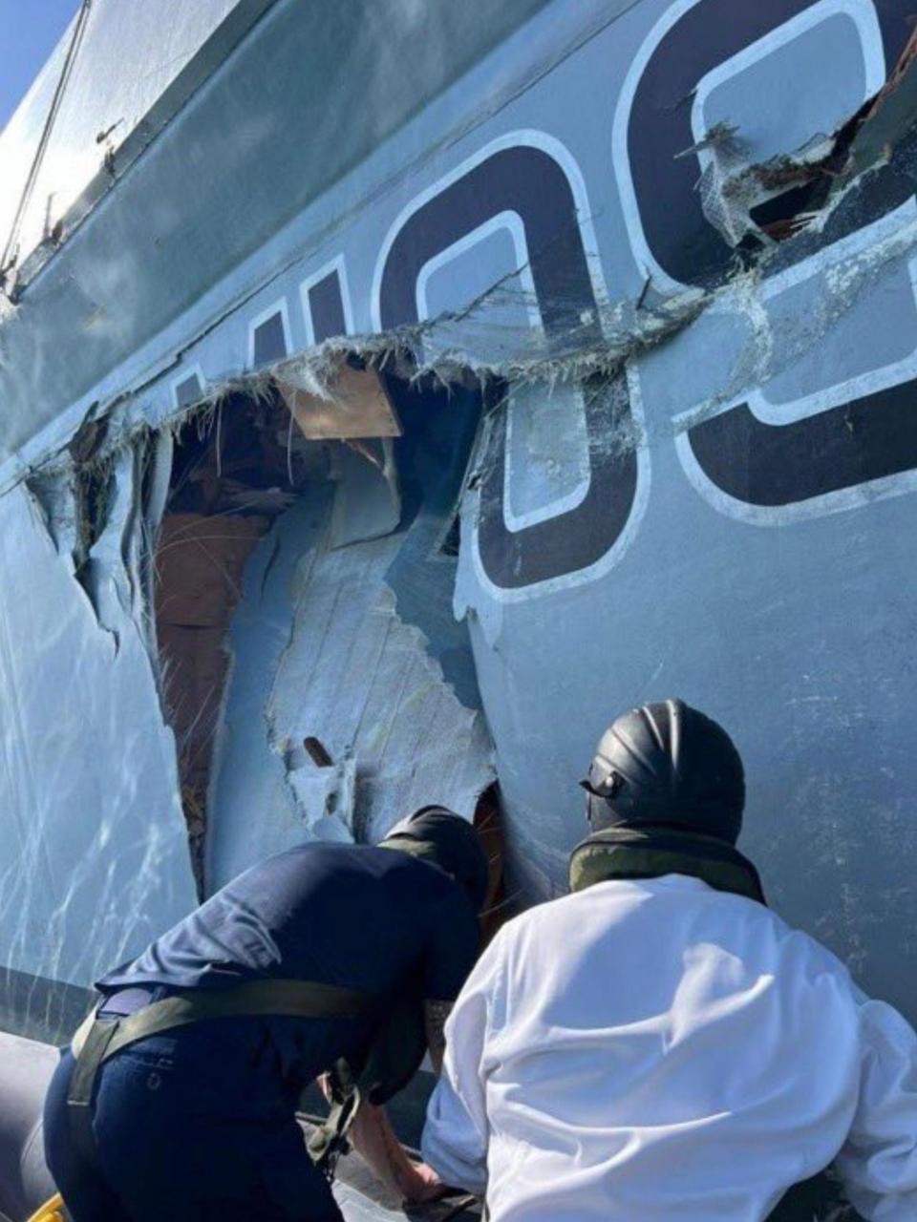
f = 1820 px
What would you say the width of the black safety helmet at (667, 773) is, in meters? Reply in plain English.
Looks like 0.22 m.
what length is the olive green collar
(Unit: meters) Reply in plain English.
Looks like 0.26 m.
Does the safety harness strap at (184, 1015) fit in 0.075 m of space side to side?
yes
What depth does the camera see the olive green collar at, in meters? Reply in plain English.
It's roughly 2.56 m from the lens.
